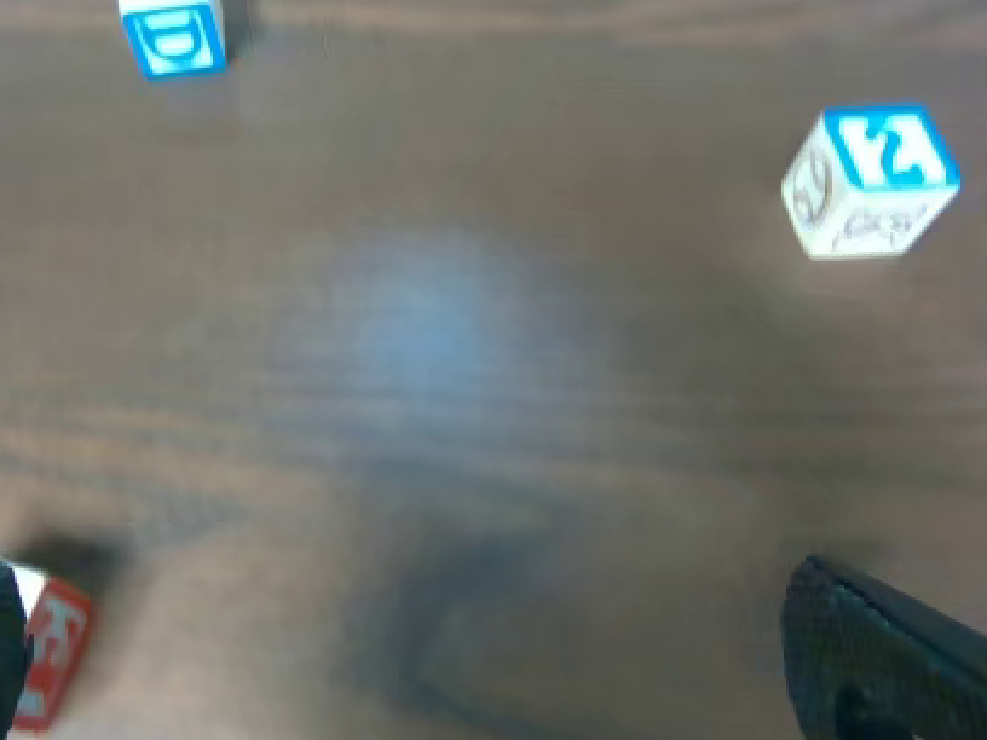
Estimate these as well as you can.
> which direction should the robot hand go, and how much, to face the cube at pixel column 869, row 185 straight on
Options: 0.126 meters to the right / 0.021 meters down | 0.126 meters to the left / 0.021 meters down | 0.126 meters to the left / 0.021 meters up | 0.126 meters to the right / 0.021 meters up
0.126 meters to the right / 0.021 meters up
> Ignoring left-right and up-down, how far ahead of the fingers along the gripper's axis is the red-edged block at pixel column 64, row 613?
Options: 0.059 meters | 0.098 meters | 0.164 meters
0.059 meters
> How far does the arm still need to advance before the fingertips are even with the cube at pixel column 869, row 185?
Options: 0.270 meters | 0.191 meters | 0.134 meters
0.134 meters
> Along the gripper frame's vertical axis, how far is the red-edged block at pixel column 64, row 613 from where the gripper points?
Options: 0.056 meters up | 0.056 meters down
0.056 meters down
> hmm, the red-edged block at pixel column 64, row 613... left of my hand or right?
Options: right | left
left
